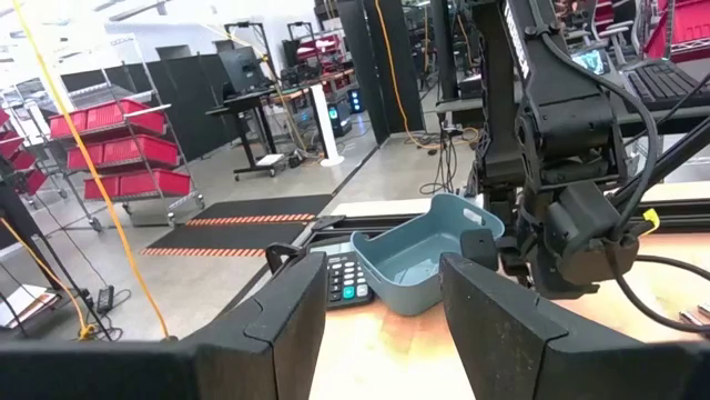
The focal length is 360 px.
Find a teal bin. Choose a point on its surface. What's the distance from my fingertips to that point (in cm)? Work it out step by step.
Where the fingertips would meet: pixel (391, 266), depth: about 11.0 cm
Teal bin: pixel (401, 255), depth: about 59.8 cm
Ahead = object depth - fingertip depth = 59.8 - 11.0 = 48.8 cm
Right of the fingertips: about 6.2 cm
Down from the fingertips: about 6.6 cm
Total distance = sqrt(ahead^2 + right^2 + down^2) = sqrt(48.8^2 + 6.2^2 + 6.6^2) = 49.6 cm
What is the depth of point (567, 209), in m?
0.316
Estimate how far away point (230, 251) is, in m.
2.744
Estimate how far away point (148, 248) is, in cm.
319.8
